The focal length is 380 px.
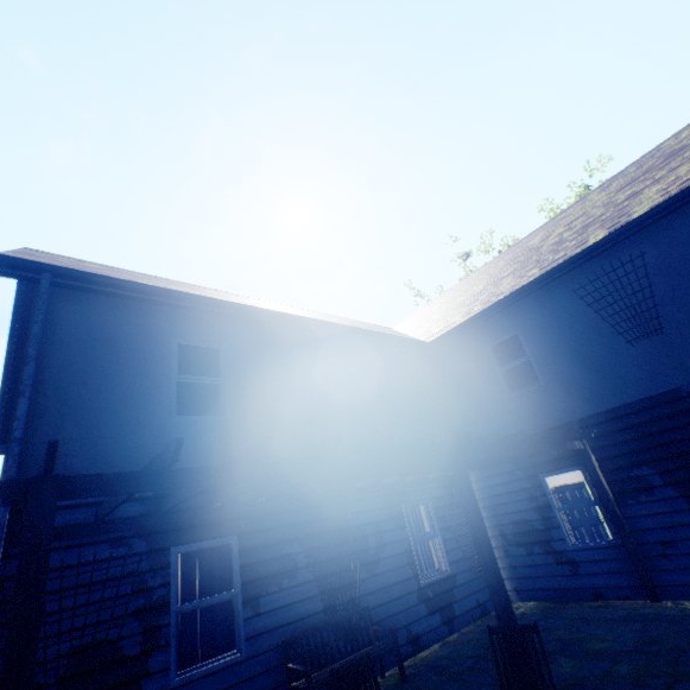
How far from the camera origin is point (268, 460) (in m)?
7.20

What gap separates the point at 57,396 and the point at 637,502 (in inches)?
421

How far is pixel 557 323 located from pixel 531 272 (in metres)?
1.74

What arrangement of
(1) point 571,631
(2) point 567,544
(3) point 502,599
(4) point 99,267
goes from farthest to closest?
(4) point 99,267 → (2) point 567,544 → (1) point 571,631 → (3) point 502,599

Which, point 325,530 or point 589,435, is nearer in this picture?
point 325,530

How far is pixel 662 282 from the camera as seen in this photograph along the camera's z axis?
7.96 metres

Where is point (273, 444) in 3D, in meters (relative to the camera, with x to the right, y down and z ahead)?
(-1.39, 1.94, 7.41)

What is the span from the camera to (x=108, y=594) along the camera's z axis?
4951 millimetres

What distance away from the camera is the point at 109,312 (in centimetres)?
657

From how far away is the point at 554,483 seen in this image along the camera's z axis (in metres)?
13.5

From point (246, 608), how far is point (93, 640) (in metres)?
2.02

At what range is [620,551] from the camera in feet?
26.2

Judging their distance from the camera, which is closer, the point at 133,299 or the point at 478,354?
the point at 133,299

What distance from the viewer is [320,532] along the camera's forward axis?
7190 mm

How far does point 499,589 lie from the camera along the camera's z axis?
4.84 meters

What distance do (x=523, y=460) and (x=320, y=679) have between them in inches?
260

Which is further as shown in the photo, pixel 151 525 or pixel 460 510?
pixel 460 510

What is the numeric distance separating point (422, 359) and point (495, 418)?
2.77m

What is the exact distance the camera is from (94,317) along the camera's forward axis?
20.9 feet

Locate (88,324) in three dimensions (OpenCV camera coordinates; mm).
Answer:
(-4297, -338, 6263)

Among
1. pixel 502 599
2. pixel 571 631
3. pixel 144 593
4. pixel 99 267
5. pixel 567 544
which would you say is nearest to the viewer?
pixel 502 599

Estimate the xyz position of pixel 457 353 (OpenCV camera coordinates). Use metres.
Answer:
(3.38, 0.25, 11.51)

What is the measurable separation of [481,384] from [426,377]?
1614 mm
